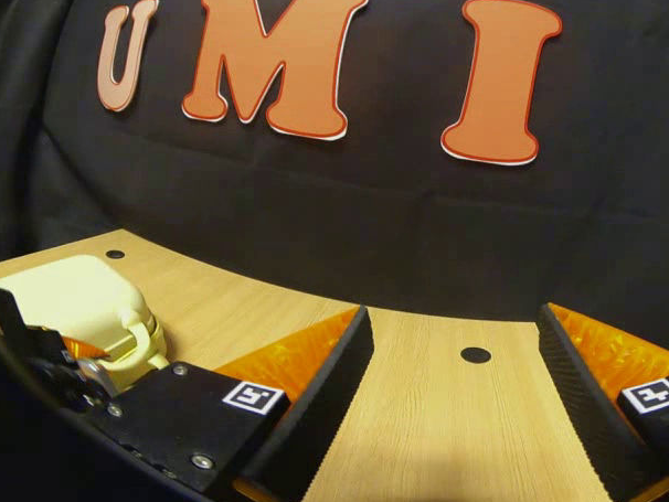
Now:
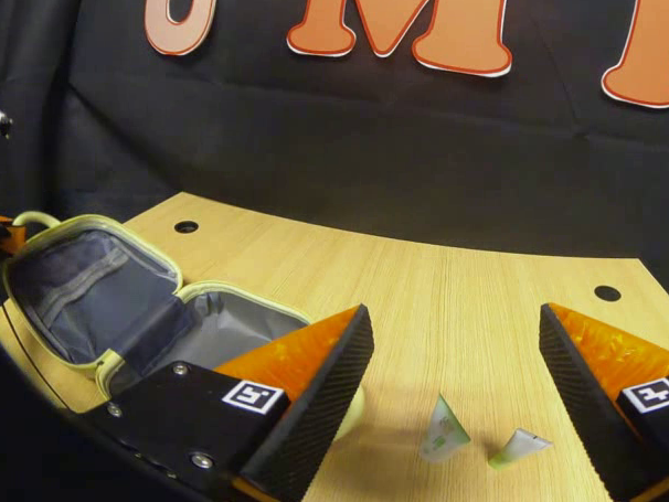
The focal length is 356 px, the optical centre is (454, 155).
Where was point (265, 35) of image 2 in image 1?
[172, 99]
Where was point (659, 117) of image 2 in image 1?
[519, 174]
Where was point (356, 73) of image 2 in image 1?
[230, 135]
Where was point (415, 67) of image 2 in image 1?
[270, 132]
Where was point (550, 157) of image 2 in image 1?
[397, 216]
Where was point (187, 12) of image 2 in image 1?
[122, 75]
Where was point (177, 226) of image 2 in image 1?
[108, 253]
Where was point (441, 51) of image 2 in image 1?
[288, 117]
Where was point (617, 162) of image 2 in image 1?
[471, 222]
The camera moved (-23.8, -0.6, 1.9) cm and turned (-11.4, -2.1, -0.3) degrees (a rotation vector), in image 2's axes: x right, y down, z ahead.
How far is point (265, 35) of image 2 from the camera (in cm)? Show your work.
Same point in image 1: (172, 99)
Lens distortion: too large to triangulate
Estimated depth ≈ 52.2 cm
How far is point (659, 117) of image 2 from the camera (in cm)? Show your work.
Same point in image 1: (519, 174)
Lens distortion: too large to triangulate
Estimated depth ≈ 54.7 cm
